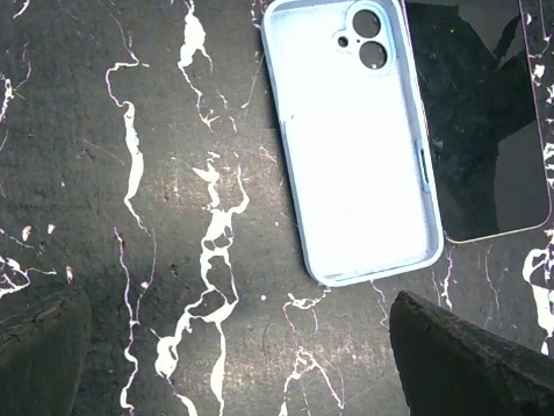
How far off are the gripper fingertips from the blue case at (349, 107)?
A) 15.8 centimetres
B) 26.1 centimetres
A)
Determine whether the dark phone at (462, 4) is within 10 centimetres of the end-effector fingertips.
A) Yes
B) No
B)
